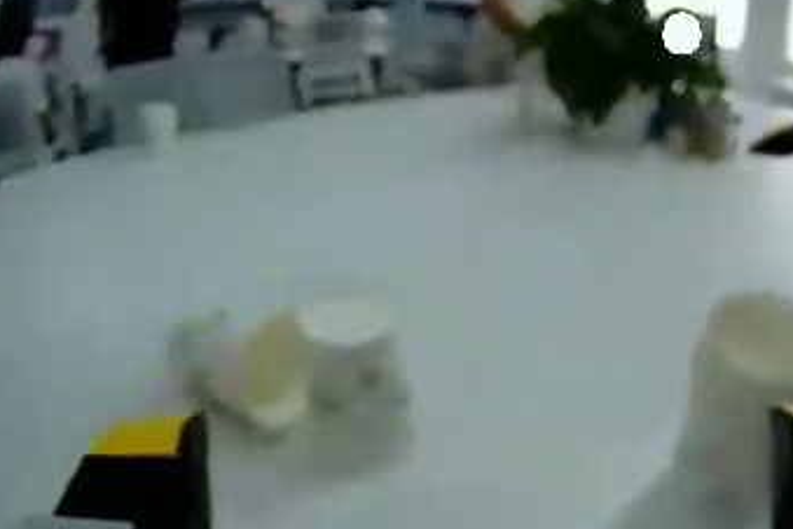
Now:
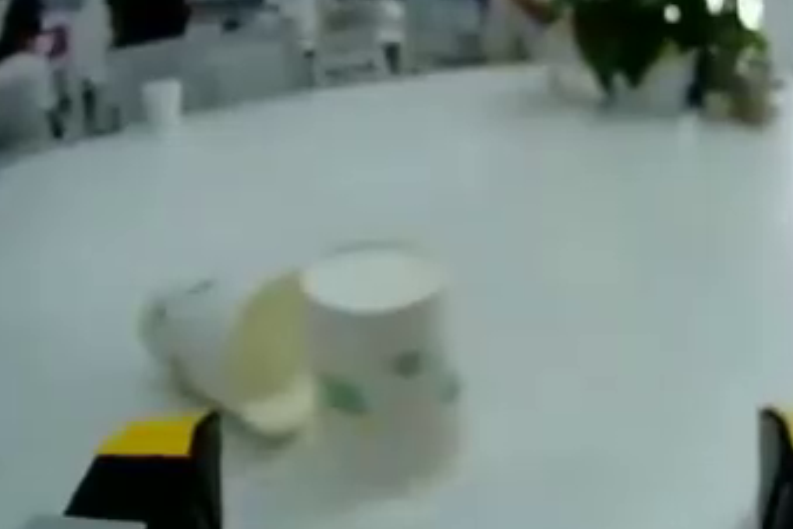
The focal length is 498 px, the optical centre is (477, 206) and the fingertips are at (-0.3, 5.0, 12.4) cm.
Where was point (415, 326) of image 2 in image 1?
[375, 354]
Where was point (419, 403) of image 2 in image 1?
[383, 410]
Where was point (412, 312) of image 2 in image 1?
[377, 350]
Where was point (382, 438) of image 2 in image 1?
[358, 437]
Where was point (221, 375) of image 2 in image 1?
[234, 387]
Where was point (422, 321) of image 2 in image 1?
[380, 352]
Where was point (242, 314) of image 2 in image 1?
[251, 344]
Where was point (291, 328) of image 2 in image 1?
[287, 351]
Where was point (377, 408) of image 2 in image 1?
[352, 413]
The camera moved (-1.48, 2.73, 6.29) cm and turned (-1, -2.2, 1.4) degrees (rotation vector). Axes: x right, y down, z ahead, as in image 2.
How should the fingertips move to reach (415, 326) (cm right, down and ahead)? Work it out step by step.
Match in image 1: (375, 354)
Lens distortion: too large to triangulate
Depth by eye ~ 16.1 cm
Right of the camera ~ -2.1 cm
Down from the camera ~ 4.0 cm
From the fingertips = (right, down, depth) - fingertips = (-2.1, 4.0, 16.1) - (-0.3, 5.0, 12.4) = (-1.8, -1.0, 3.7) cm
Is that point where the fingertips would close? no
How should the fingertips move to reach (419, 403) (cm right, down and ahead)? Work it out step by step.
Match in image 1: (383, 410)
Lens distortion: too large to triangulate
Depth by eye ~ 17.3 cm
Right of the camera ~ -2.1 cm
Down from the camera ~ 7.3 cm
From the fingertips = (right, down, depth) - fingertips = (-2.1, 7.3, 17.3) - (-0.3, 5.0, 12.4) = (-1.8, 2.3, 4.9) cm
Is that point where the fingertips would close? no
